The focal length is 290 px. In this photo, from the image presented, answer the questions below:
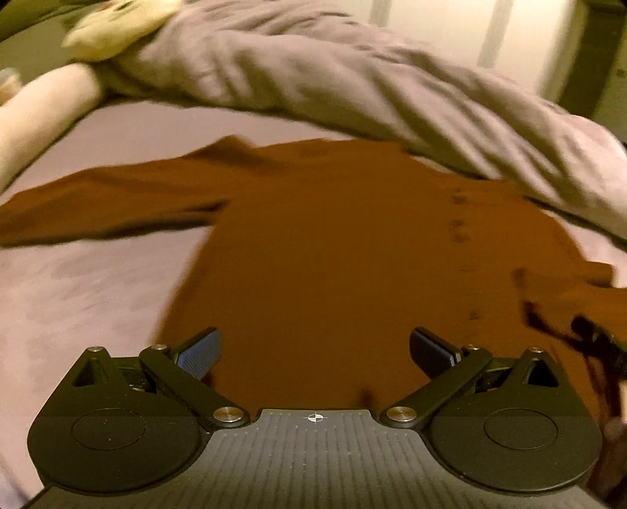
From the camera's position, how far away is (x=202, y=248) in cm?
22.2

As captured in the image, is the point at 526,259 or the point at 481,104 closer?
the point at 526,259

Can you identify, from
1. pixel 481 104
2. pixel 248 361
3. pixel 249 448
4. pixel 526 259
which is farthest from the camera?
pixel 481 104

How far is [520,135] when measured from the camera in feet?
1.215

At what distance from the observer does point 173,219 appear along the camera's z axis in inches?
9.64

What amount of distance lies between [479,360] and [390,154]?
0.351 meters

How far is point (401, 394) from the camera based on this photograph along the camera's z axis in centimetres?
17.1

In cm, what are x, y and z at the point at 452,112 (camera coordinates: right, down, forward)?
(21.3, -22.9, 38.3)

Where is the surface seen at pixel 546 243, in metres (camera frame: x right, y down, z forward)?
(0.314, -0.020, 0.310)

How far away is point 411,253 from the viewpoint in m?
0.259

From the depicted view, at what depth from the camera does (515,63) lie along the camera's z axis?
53.53 inches

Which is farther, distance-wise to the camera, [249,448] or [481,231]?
[481,231]

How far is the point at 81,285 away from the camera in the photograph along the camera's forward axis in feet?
0.636

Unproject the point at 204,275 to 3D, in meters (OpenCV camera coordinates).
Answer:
(-0.085, 0.013, 0.210)

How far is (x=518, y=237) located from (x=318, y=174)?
264mm

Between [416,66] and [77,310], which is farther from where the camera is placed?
[416,66]

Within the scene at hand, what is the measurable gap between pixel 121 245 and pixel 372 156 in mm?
316

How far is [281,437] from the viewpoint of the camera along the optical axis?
0.054 m

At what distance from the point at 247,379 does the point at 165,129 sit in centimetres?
40.8

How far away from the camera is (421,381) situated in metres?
0.178

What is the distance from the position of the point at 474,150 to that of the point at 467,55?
6.135 feet

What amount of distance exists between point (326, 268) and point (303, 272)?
0.019 meters

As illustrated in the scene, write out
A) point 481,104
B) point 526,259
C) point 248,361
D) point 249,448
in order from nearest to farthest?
point 249,448 < point 248,361 < point 526,259 < point 481,104
